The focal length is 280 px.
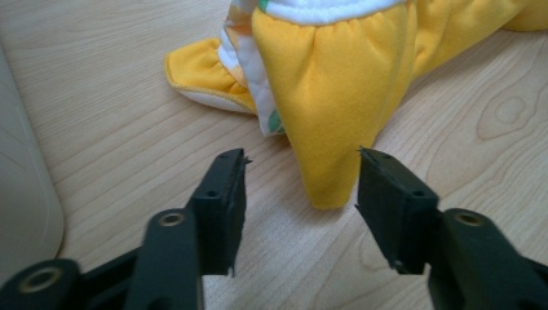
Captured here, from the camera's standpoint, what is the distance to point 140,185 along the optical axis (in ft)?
0.444

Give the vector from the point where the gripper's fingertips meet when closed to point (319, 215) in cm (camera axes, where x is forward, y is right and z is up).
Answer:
(1.7, 1.1, -2.1)

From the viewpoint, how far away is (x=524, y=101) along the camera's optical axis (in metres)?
0.163

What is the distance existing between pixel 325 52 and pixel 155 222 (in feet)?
0.219

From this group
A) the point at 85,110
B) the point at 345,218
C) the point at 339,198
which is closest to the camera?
the point at 339,198

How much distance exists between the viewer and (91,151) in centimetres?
14.4

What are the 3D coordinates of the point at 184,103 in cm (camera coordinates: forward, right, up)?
(16.1, -5.1, 2.9)

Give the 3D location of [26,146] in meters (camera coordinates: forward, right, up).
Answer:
(0.126, -0.112, 0.004)

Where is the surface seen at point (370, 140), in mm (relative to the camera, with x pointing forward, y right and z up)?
(97, 34, 5)

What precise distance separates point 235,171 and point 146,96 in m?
0.106

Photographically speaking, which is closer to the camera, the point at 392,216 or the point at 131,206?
the point at 392,216

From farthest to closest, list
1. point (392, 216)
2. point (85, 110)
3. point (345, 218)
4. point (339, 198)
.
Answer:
1. point (85, 110)
2. point (345, 218)
3. point (339, 198)
4. point (392, 216)

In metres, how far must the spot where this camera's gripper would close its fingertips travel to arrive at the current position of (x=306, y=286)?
0.047

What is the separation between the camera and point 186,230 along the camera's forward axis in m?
0.064

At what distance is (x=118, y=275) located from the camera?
0.203 feet

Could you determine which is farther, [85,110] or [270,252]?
[85,110]

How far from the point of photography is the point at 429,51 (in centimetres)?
14.4

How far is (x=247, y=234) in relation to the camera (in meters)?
0.124

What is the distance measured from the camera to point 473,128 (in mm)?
153

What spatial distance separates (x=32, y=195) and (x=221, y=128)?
0.279 feet

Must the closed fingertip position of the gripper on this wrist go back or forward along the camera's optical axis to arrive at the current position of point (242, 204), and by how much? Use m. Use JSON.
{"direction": "back", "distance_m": 0.025}

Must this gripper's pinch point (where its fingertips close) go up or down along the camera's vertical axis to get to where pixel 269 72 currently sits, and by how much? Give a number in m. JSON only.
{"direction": "up", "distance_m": 0.032}

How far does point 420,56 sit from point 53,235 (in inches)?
7.50

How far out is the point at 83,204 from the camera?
0.427ft

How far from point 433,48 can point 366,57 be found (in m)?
0.086

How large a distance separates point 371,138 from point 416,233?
0.126 ft
